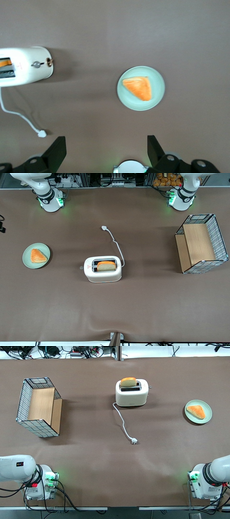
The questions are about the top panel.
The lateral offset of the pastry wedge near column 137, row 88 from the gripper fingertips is 9.3 centimeters to the right.
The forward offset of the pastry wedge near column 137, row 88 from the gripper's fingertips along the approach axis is 42.1 centimeters.
